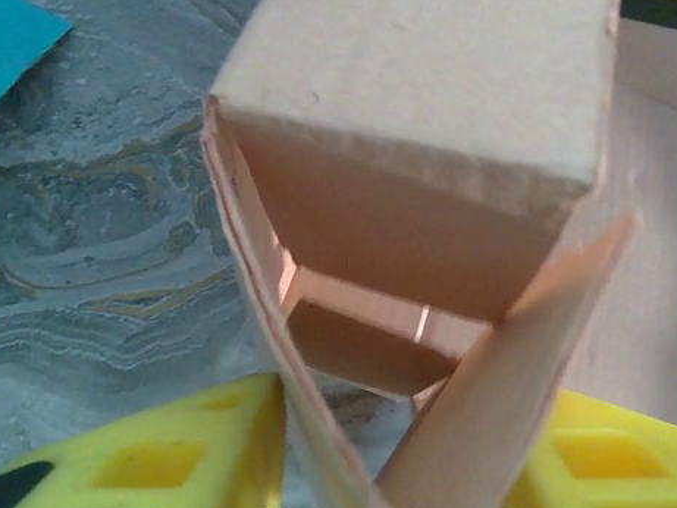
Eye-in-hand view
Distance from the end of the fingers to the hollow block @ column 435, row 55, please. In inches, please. 2.3 inches
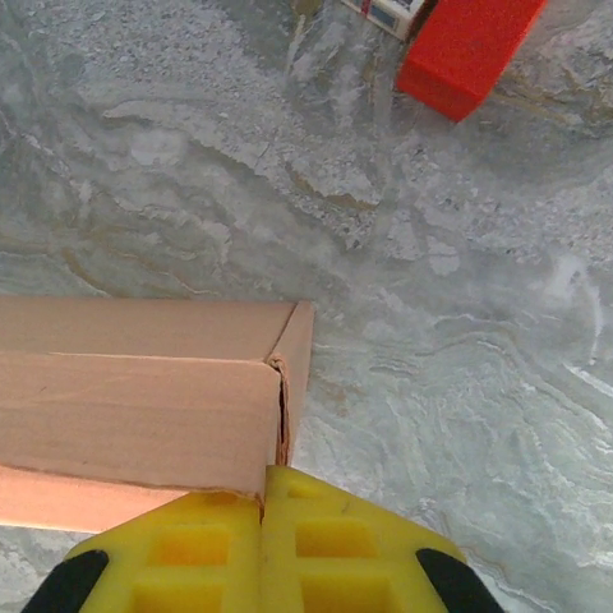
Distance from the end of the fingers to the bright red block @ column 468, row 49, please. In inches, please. 6.0 inches
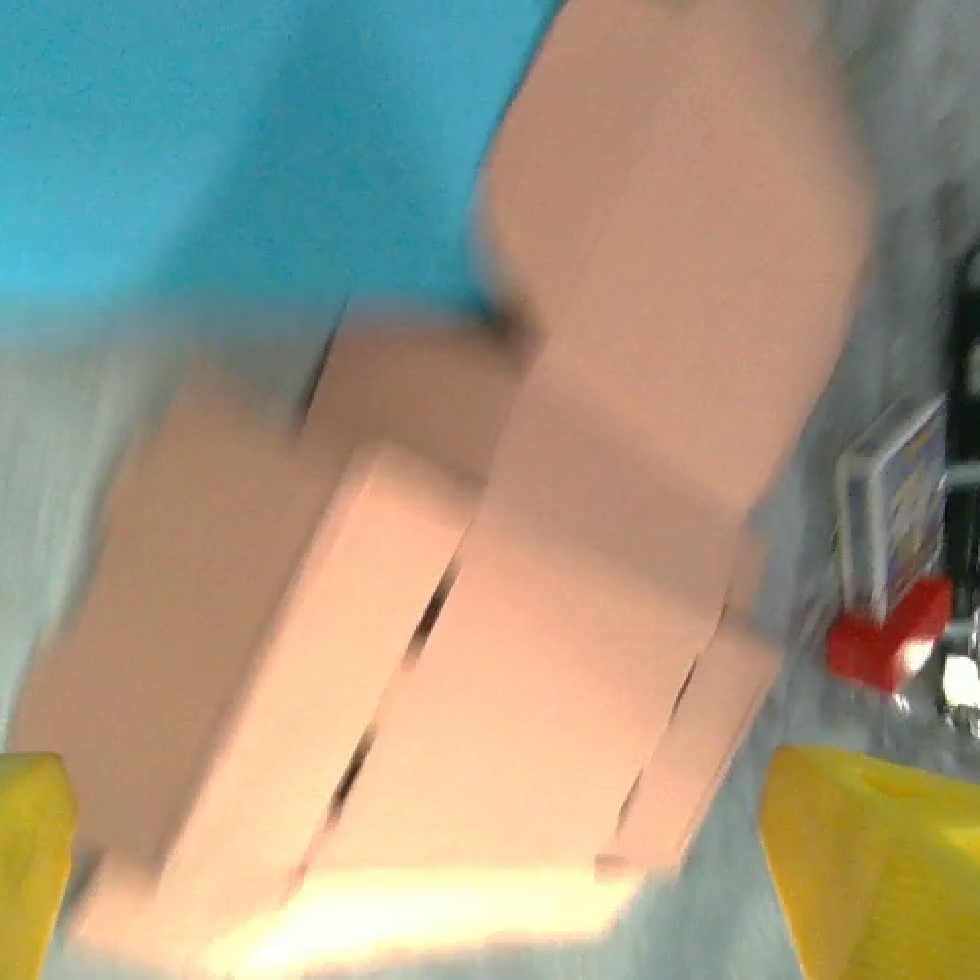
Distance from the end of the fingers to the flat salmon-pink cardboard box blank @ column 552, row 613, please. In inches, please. 5.4 inches
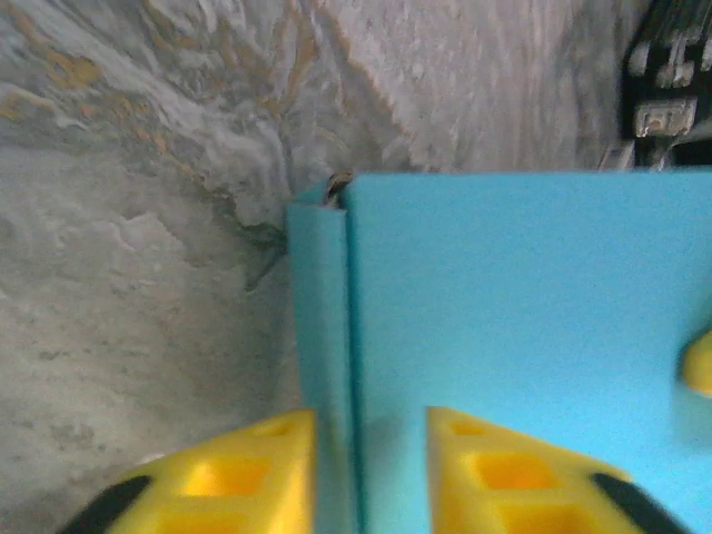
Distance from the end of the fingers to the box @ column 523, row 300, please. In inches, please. 2.1 inches
